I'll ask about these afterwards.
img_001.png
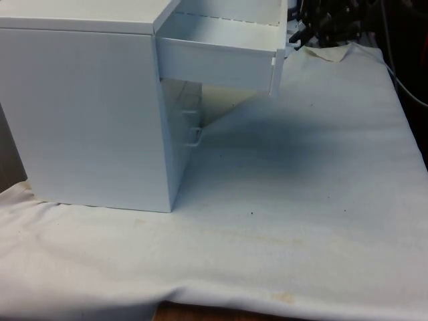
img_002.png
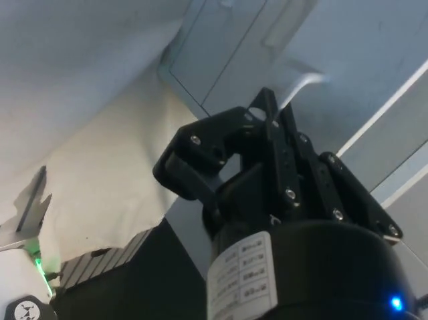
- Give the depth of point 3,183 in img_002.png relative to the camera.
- about 552 millimeters
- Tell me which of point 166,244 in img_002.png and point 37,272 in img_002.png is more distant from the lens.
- point 166,244 in img_002.png
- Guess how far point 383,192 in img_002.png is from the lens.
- about 412 millimeters
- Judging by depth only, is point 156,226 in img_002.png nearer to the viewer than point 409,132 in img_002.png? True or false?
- false
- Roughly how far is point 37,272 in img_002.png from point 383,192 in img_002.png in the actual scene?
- about 585 millimeters
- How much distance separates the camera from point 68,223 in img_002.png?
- about 776 millimeters
